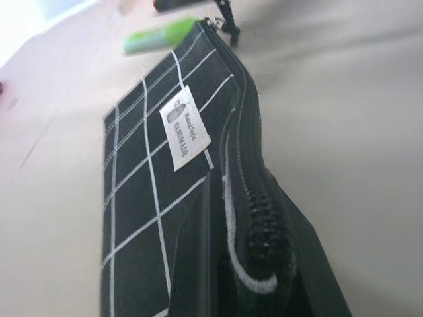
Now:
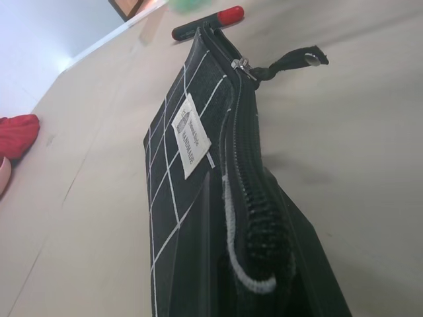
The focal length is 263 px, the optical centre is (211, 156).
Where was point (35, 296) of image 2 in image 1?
out of view
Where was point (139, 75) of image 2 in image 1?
[116, 43]
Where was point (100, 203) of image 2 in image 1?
[62, 166]
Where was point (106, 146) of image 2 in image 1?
[73, 111]
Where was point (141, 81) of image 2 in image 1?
[117, 49]
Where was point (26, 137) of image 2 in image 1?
out of view
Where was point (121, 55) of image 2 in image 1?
[98, 23]
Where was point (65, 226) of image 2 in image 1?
[21, 188]
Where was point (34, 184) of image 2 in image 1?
out of view
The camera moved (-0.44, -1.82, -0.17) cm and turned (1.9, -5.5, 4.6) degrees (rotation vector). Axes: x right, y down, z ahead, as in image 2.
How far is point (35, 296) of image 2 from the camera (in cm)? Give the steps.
Match in image 1: out of view, so can't triangulate
Depth ≈ 21.7 cm
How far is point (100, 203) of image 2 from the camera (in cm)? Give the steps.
Match in image 1: (62, 166)
Lens distortion: small
Without the rotation = (62, 166) rotated by (-1.9, 5.5, -4.6) degrees = (95, 184)
Parallax in y = 184 − 203 = -19 px
Pixels from centre = 184 − 156 = 28 px
Depth = (focal length × move down − pixels from centre × move ahead) ÷ parallax = (263 × (-1.82) − 28 × (-0.17)) ÷ (-19) = (-478.66 − (-4.76)) ÷ (-19) = -473.9 ÷ (-19) = 24.9 cm
